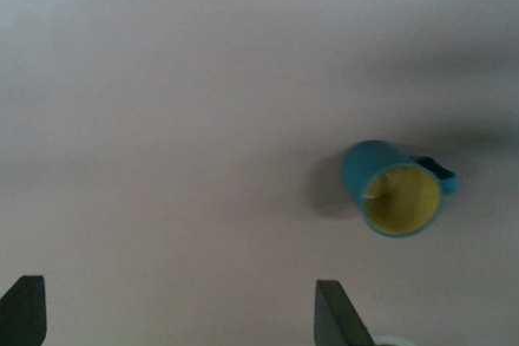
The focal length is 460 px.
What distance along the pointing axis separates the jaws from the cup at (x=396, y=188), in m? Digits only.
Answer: 0.367
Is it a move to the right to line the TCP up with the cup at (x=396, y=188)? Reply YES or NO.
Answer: YES
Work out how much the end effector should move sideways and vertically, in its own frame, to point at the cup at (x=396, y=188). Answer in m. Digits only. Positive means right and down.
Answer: (0.228, 0.036)
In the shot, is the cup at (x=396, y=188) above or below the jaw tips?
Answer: above
